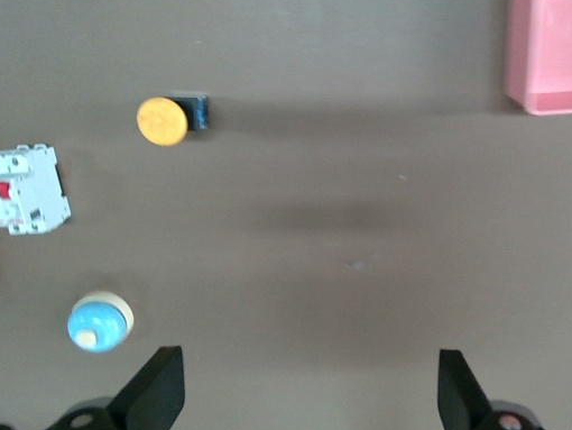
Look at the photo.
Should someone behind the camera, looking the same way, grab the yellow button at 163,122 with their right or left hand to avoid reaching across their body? Left.
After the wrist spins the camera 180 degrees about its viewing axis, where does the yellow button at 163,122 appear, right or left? Right.
